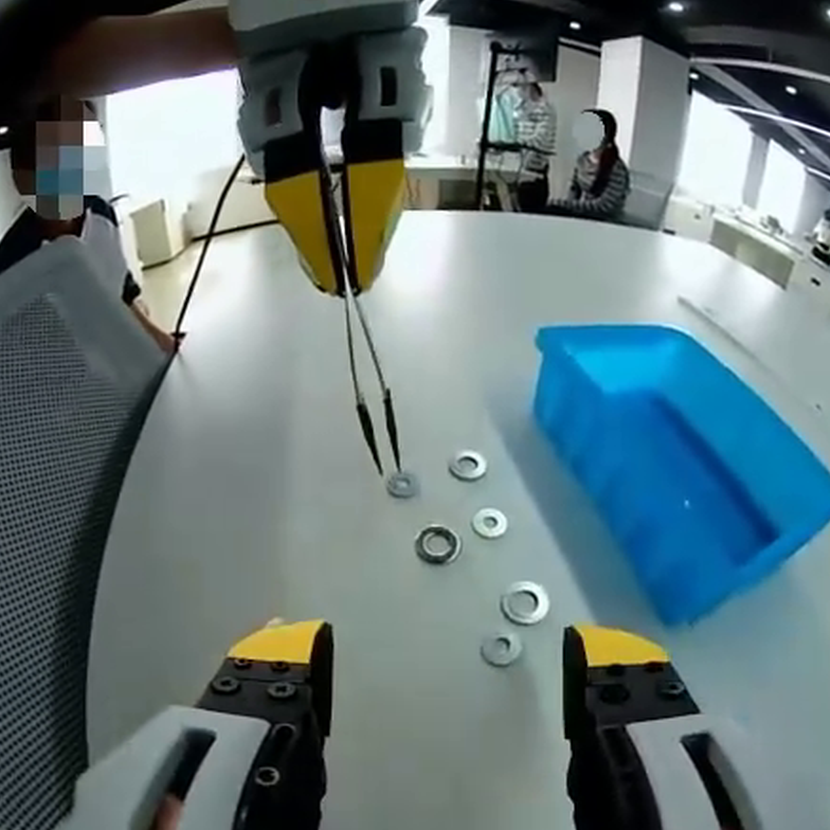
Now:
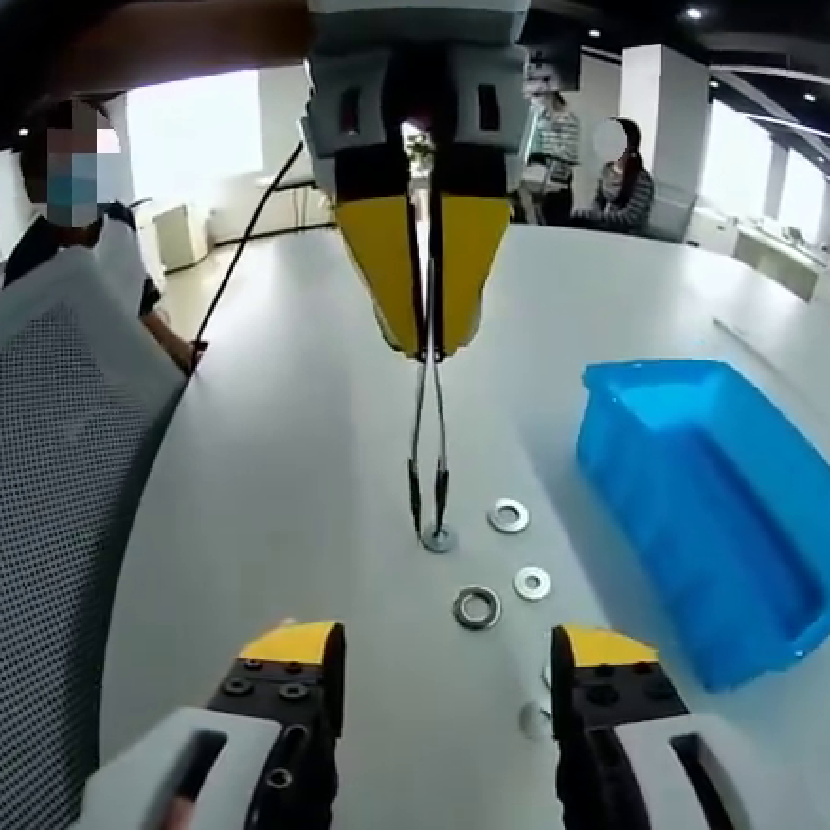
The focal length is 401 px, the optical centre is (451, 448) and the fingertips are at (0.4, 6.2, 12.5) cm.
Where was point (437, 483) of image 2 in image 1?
[386, 416]
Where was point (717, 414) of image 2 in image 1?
[673, 377]
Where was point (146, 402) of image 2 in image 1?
[130, 384]
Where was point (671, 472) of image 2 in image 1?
[626, 429]
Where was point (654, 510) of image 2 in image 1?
[608, 461]
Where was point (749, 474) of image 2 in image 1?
[706, 433]
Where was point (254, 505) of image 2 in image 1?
[233, 471]
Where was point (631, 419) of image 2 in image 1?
[586, 380]
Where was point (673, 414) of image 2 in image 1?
[630, 378]
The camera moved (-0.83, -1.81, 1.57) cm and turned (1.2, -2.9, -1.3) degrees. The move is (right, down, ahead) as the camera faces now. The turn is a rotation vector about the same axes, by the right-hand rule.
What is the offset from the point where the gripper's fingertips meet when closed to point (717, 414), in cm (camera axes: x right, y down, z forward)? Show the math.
In image 1: (673, 377)
Lens distortion: too large to triangulate
Estimated depth ≈ 22.4 cm
Right of the camera ≈ 17.6 cm
Down from the camera ≈ -2.3 cm
From the fingertips = (right, down, depth) − fingertips = (17.6, -2.3, 22.4) − (0.4, 6.2, 12.5) = (17.2, -8.5, 9.9) cm
Would closing now pinch that exact spot? no
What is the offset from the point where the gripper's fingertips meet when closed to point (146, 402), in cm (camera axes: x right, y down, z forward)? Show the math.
In image 1: (130, 384)
Lens distortion: too large to triangulate
Estimated depth ≈ 23.1 cm
Right of the camera ≈ -22.4 cm
Down from the camera ≈ -3.4 cm
From the fingertips = (right, down, depth) − fingertips = (-22.4, -3.4, 23.1) − (0.4, 6.2, 12.5) = (-22.8, -9.6, 10.6) cm
Would closing now pinch that exact spot? no
